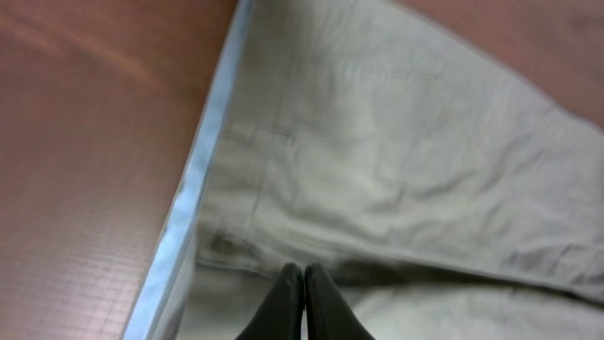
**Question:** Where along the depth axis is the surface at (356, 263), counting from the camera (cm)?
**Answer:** In camera coordinates, the surface at (356, 263) has a depth of 26.3 cm.

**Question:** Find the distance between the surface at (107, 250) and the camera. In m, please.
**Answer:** The distance from the camera to the surface at (107, 250) is 0.195 m.

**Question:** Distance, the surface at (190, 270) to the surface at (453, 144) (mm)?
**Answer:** A straight line from the surface at (190, 270) to the surface at (453, 144) would be 260 mm long.

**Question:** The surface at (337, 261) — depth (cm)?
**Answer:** The range from the camera to the surface at (337, 261) is 25.5 cm.

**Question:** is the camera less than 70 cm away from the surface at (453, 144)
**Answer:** Yep

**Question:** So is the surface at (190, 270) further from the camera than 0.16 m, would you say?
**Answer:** Yep

